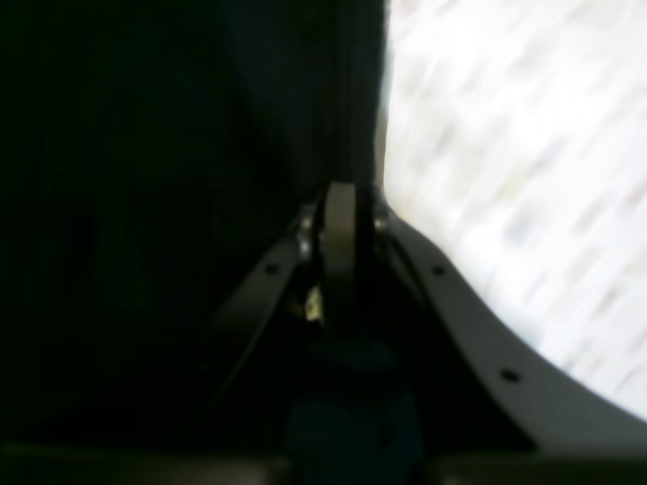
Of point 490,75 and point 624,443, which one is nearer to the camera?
point 624,443

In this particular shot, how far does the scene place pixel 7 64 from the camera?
0.17 m

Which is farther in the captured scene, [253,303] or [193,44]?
[193,44]

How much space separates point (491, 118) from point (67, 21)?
0.19 meters

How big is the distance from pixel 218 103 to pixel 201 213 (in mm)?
47

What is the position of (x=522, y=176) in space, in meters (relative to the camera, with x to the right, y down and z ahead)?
(0.093, -0.031, 0.165)

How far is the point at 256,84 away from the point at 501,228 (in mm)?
128

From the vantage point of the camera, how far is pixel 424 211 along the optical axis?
17.3 cm

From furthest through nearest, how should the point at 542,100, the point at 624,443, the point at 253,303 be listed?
the point at 542,100, the point at 253,303, the point at 624,443

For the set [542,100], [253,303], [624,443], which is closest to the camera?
[624,443]

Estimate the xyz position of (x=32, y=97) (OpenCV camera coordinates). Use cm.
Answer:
(-12.3, -6.2, 16.6)

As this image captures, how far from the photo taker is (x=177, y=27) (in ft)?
0.52

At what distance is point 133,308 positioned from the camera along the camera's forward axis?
17.1cm

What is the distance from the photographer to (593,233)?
6.50 inches

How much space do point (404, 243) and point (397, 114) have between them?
3.81 inches

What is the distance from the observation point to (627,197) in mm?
161

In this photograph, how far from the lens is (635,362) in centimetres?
17.4

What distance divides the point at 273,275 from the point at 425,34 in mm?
137

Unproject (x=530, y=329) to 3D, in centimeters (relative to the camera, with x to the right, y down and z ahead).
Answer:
(10.4, 4.4, 17.7)

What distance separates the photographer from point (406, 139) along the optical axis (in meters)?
0.17

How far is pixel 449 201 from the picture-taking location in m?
0.17

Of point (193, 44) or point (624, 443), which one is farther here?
point (193, 44)

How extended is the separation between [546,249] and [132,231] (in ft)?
0.62
